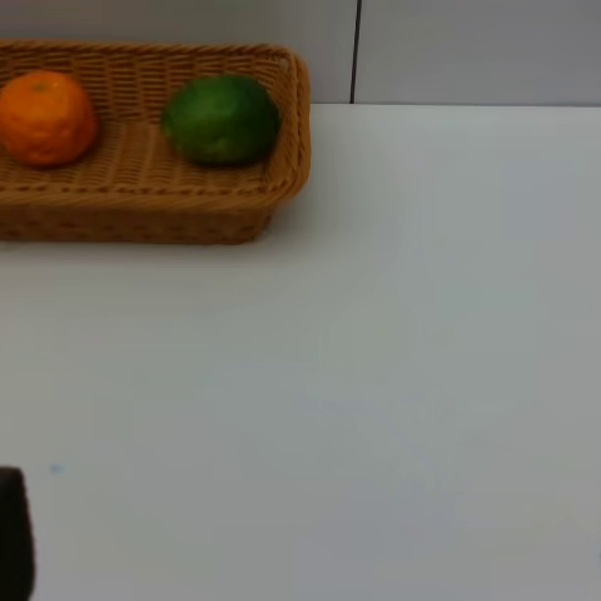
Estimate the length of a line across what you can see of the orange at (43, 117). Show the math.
Physical size: about 7.2 cm
Edges: (29, 73), (59, 164)
Size in the image = sqrt((59 - 29)^2 + (164 - 73)^2) = 96 px
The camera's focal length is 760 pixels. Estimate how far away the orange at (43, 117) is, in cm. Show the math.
Distance = focal length * physical size / size in the image = 760 * 7.2 / 96 = 57.0 cm
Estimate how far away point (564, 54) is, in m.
0.628
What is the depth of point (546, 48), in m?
0.623
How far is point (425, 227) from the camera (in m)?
0.561
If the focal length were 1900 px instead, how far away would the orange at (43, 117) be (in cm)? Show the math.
Distance = focal length * physical size / size in the image = 1900 * 7.2 / 96 = 142.5 cm
